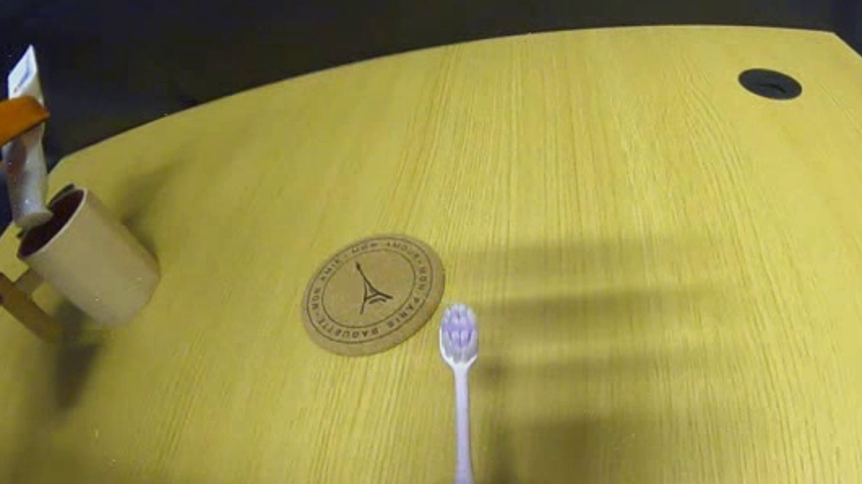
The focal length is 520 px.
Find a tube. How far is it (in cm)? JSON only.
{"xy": [23, 176], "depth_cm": 26.9}
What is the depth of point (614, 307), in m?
0.264
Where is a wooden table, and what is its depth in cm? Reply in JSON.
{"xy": [698, 356], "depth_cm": 23.3}
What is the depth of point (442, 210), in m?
0.344
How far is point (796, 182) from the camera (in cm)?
27.8
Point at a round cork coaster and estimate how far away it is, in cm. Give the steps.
Pixel: (370, 293)
Edge pixels: (306, 328), (439, 262)
Apparent span = sqrt((439 - 306)**2 + (328 - 262)**2) = 148 px
True span ~ 9.4 cm
Distance = focal length * true span / apparent span = 520 * 9.4 / 148 = 33.0 cm
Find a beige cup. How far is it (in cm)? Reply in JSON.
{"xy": [88, 254], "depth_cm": 31.3}
